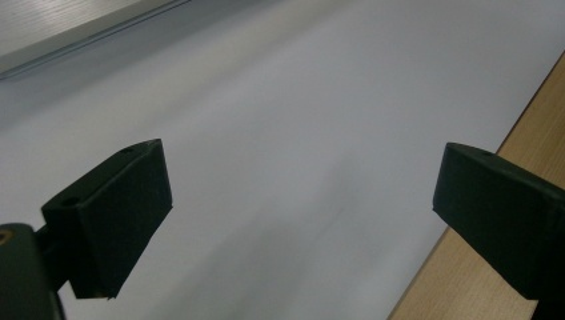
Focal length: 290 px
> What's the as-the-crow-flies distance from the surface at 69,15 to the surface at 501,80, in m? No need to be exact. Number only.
0.31
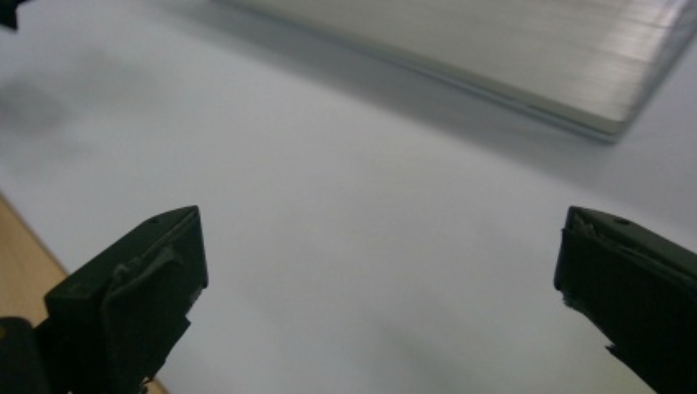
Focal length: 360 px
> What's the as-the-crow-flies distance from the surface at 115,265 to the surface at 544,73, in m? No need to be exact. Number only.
0.26
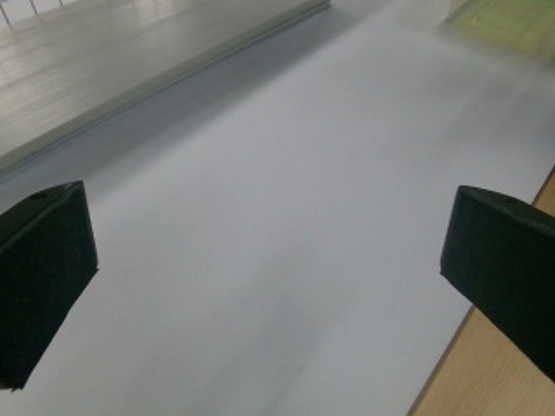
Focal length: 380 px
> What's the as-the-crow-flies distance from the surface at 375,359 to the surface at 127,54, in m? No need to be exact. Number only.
0.28
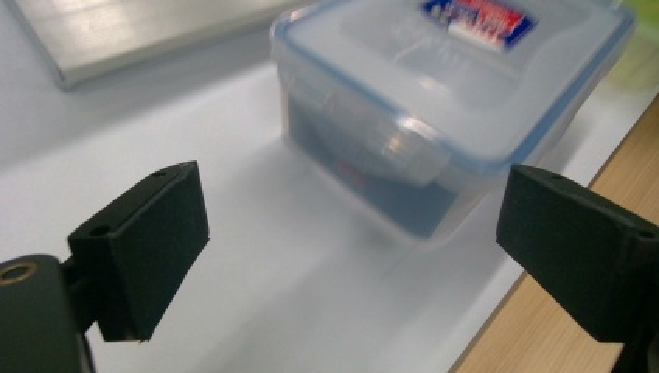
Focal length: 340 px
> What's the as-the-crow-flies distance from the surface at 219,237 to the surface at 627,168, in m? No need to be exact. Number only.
0.26
